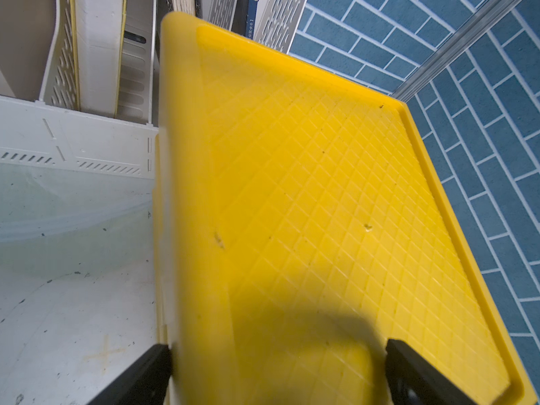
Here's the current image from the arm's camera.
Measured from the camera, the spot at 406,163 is 0.16 m away.
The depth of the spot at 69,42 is 0.26 m.
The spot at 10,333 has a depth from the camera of 0.20 m.
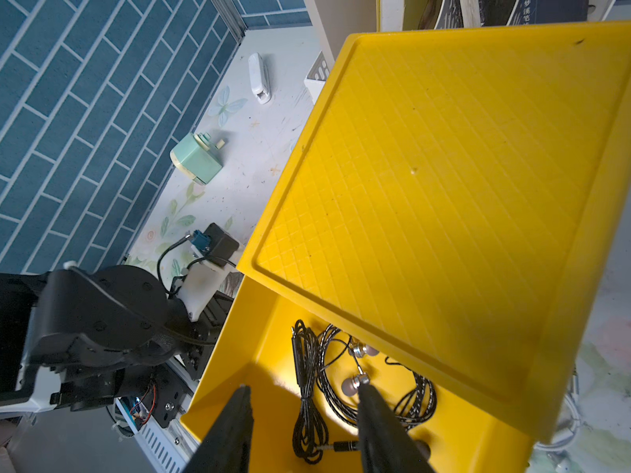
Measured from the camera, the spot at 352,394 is 0.19 m away.
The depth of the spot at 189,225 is 0.55 m.
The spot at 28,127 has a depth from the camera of 0.45 m.
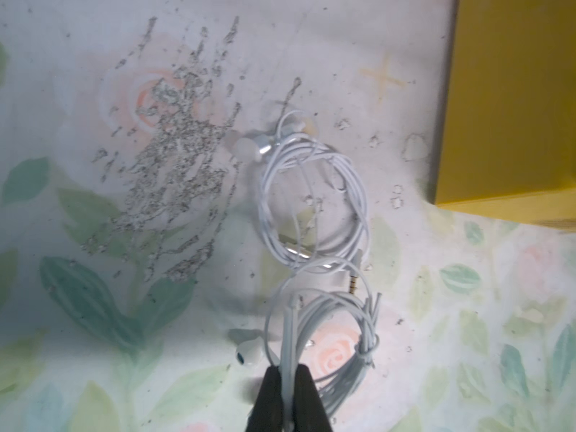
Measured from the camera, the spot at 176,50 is 0.14 m away.
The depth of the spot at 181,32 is 0.14 m.
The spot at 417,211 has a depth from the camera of 0.17 m.
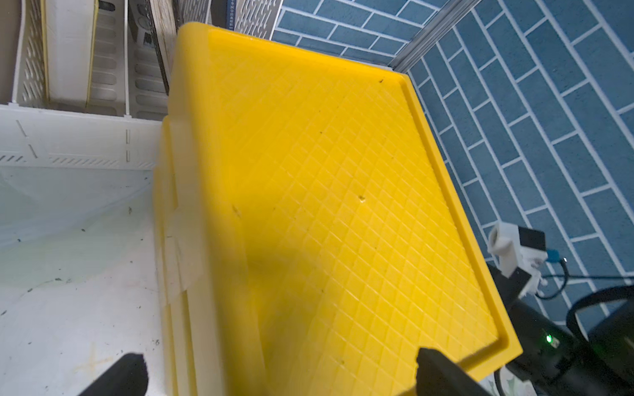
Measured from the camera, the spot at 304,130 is 0.16 m away.
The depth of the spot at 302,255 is 0.13 m.
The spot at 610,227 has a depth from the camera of 0.52 m.
